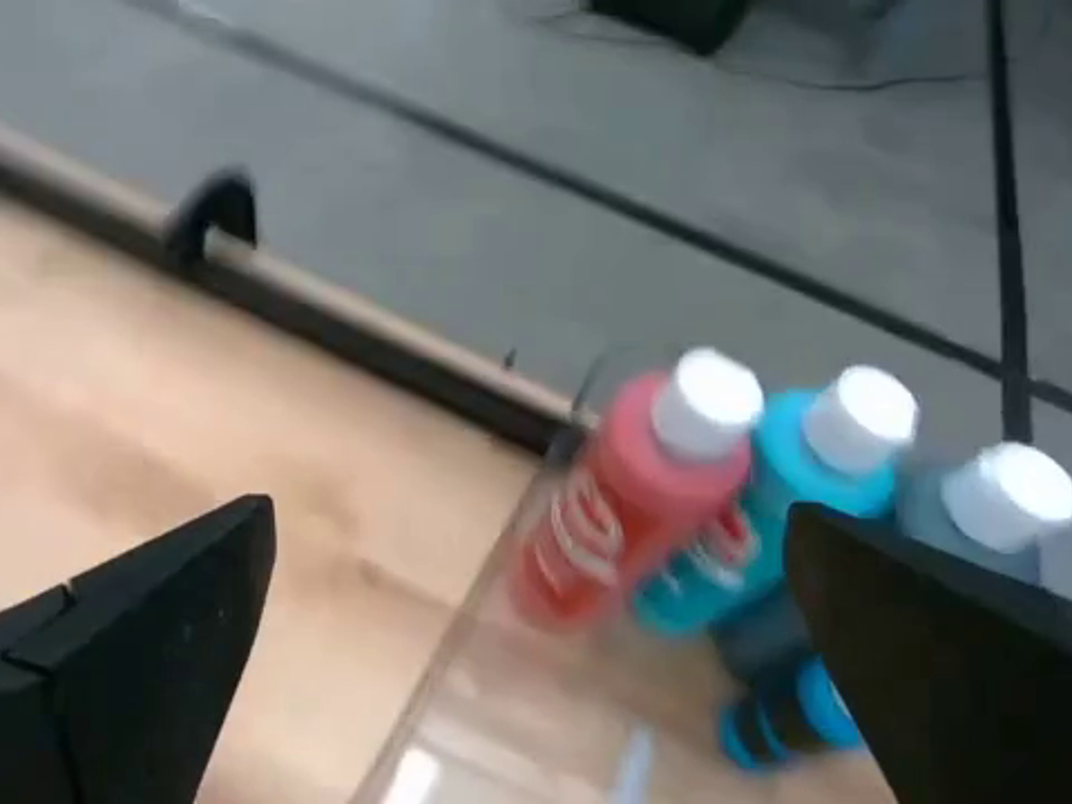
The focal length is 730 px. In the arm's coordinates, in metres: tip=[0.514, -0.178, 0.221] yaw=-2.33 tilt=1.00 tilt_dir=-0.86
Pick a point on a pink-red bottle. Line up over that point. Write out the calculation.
Pink-red bottle: pixel (610, 503)
Going straight down, the gripper lands at: (407, 785)
Error right in the image ≈ 0.058 m
Error up in the image ≈ 0.071 m
Image right, in the arm's axes = (cos(yaw), sin(yaw)) = (cos(-2.33), sin(-2.33)) = (-0.688, -0.725)
Image up, in the arm's axes = (-sin(yaw), cos(yaw)) = (0.725, -0.688)
Move = error right × image right + error up × image up = 0.058 × (-0.688, -0.725) + 0.071 × (0.725, -0.688) = (0.012, -0.091) m
Target = tip + move = (0.514, -0.178) + (0.012, -0.091) = (0.526, -0.269) m
Distance to move = √(0.012² + (-0.091)²) = 0.092 m
Lined up already (within 0.02 m)? 0.092 ≥ 0.02, so no
